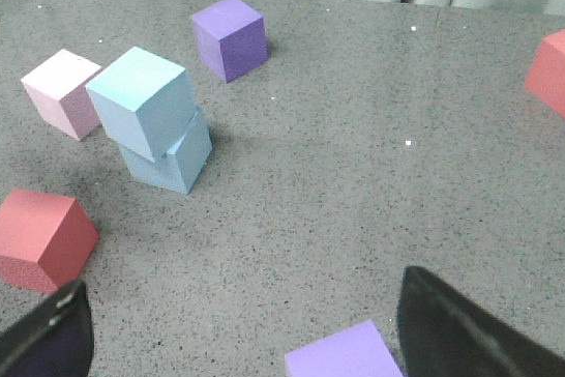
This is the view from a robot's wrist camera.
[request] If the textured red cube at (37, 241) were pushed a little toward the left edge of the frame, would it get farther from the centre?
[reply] yes
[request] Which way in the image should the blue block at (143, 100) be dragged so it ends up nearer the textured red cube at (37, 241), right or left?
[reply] left
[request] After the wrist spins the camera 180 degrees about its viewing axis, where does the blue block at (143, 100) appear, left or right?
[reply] right
